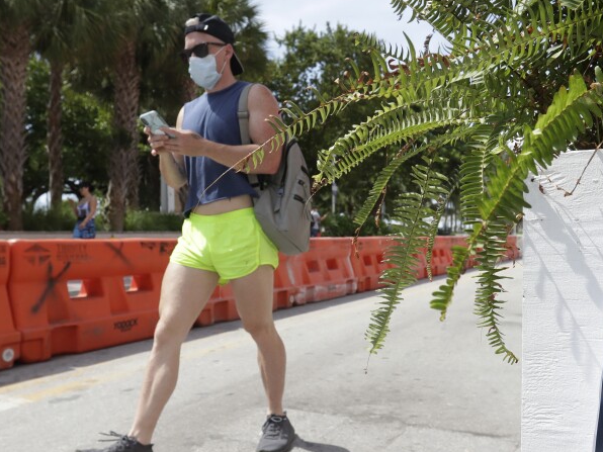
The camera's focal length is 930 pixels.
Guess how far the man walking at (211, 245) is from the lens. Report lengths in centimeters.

312.7 cm

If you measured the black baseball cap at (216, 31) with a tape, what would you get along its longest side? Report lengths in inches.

10.2 in

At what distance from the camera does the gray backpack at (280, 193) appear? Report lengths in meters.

3.168 m

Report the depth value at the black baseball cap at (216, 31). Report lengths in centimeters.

324.5 cm

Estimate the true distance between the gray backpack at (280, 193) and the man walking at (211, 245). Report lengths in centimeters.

29.0 cm

